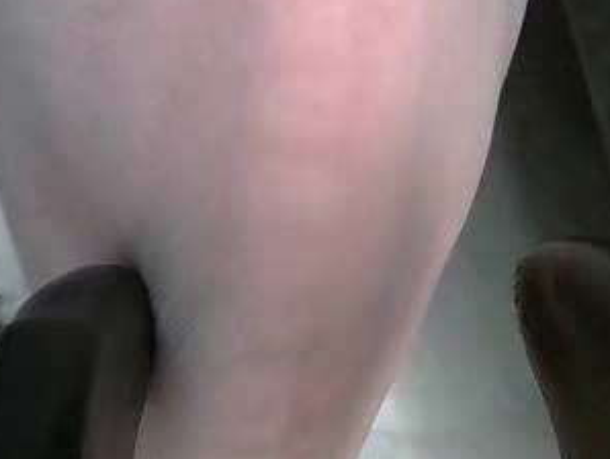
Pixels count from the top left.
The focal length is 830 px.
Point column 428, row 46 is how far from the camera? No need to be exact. Depth: 9 cm.
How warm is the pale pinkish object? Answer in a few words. Can't tell from the photo.
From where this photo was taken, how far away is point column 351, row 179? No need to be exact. About 8 cm.
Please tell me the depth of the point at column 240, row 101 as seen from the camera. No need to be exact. Somewhere near 8 cm.
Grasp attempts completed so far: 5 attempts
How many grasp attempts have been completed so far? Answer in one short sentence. So far, 5 attempts have been completed.
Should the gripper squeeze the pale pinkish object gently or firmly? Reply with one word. Gently
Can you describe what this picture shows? A blurry close-up of a smooth, pale pinkish surface that narrows toward the bottom, with a dark gripper finger on each side and a grey background on the right.
